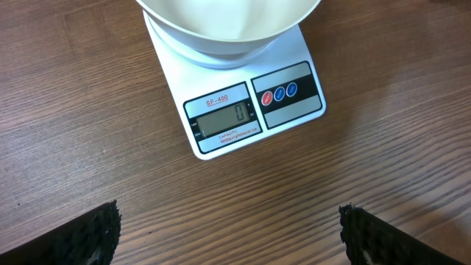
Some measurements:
Prompt: Am I, at my fingertips, closer than 320 millimetres to the scale @ (x=255, y=110)?
Response: yes

